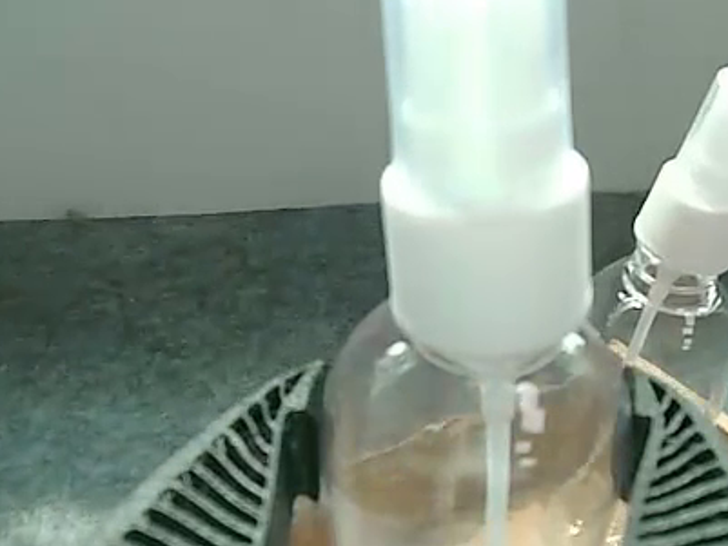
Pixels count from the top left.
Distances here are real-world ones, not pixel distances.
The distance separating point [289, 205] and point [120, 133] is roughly 0.081 m.
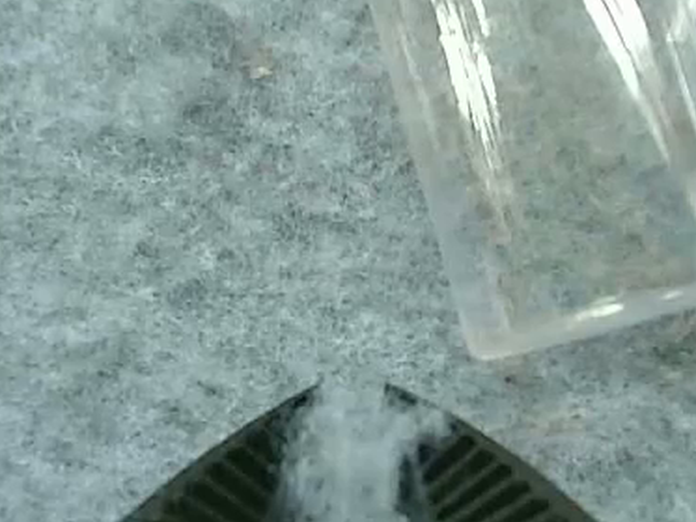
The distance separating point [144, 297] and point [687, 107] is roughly 0.096 m.
